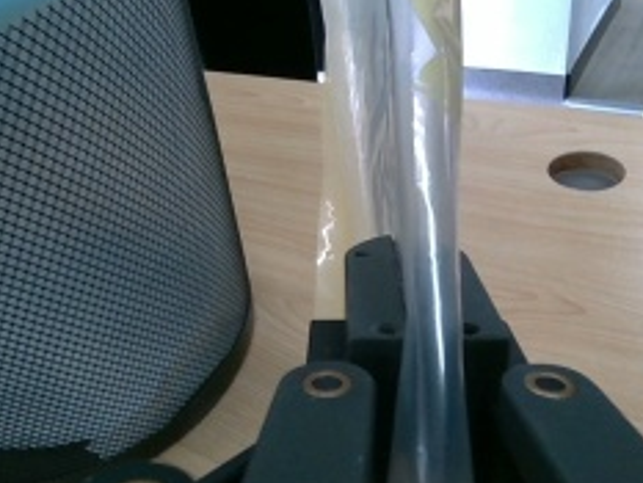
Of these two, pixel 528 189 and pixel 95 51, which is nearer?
pixel 95 51

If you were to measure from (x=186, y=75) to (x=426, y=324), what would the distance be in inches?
7.50

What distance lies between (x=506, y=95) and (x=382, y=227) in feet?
5.996

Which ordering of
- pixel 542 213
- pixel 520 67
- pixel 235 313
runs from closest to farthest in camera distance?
pixel 235 313 < pixel 542 213 < pixel 520 67

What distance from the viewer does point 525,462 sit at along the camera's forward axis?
63mm

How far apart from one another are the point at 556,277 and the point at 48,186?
10.05 inches

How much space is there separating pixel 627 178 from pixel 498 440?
0.362 meters

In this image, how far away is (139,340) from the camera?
25.2 cm

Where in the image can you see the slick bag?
(415, 172)

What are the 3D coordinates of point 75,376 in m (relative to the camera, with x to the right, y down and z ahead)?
(-0.098, 0.054, 0.243)

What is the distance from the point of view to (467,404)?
0.080m

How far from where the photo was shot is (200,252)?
27.0 centimetres

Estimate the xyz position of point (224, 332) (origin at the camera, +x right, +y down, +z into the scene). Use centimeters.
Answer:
(-4.8, 4.5, 30.0)

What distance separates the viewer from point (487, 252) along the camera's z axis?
35.2 cm

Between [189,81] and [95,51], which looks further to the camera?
[189,81]

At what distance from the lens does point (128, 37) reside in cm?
20.5

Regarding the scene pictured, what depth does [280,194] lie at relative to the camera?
0.437 m

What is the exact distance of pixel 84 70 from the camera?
0.635 ft
